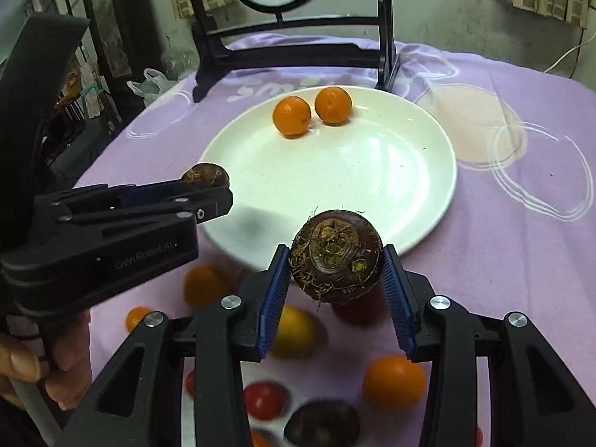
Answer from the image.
To bring the big mandarin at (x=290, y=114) to the white oval plate at (x=387, y=165), is the motion to the right or to the left in the image?
A) left B) right
B
The purple cloth at (x=552, y=228) is fixed. To meet it, should the dark wrinkled fruit at (x=336, y=259) go farther from the camera or closer to the camera? Pick one of those two.
A) closer B) farther
B
To get to the white oval plate at (x=387, y=165), must the purple cloth at (x=552, y=228) move right or left in the picture?
A) right B) left
B
The dark wrinkled fruit at (x=336, y=259) is where the purple cloth at (x=552, y=228) has to end up. Which way does it move, left or right?
A) right B) left
B
Assuming the dark wrinkled fruit at (x=336, y=259) stays put, should the white oval plate at (x=387, y=165) be carried down or up in the picture to reach it?
A) down B) up
A
Quick one: is the big mandarin closer to the lens than the dark wrinkled fruit at (x=336, y=259), or farther?
A) closer B) farther
B
The big mandarin doesn't move. Which direction in the frame, up or down, does the purple cloth at (x=552, y=228) have to travel to reach it?
A) up B) down
A
Is the big mandarin too wide to fit between gripper fingers opened all the way to 100mm?
A) Yes B) No
B
